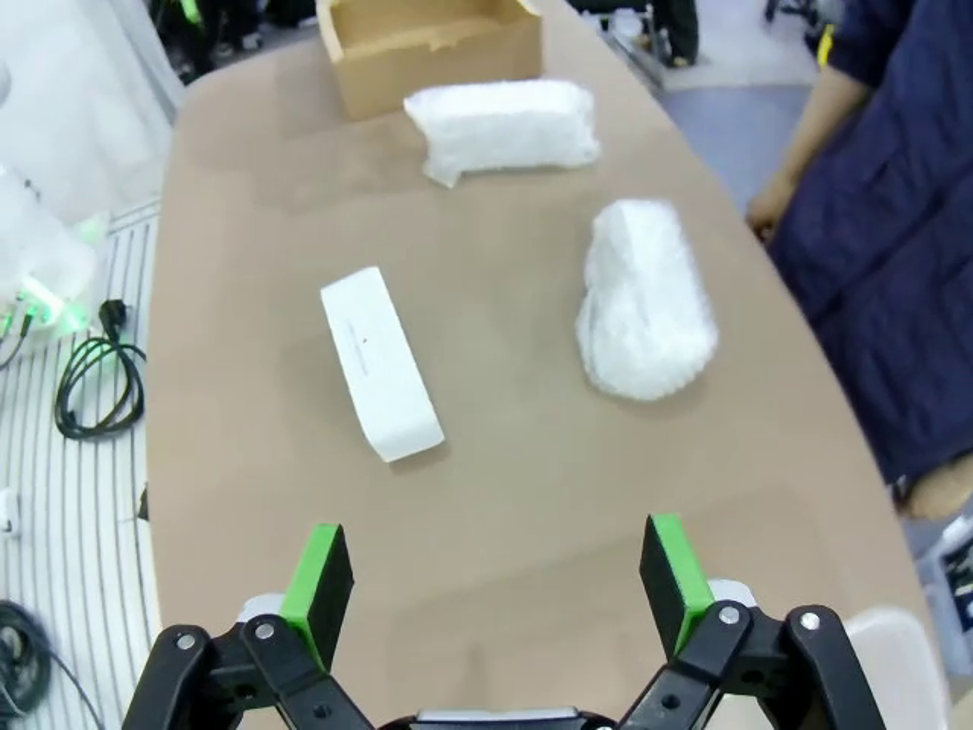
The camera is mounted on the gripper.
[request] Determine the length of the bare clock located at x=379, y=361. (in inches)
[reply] 5.4 inches
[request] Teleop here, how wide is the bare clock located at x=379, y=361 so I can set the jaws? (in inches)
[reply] 1.8 inches
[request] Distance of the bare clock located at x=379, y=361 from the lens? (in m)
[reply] 0.365 metres
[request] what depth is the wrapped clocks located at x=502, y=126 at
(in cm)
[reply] 48.2 centimetres
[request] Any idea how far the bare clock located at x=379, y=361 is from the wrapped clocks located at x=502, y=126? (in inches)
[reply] 10.4 inches
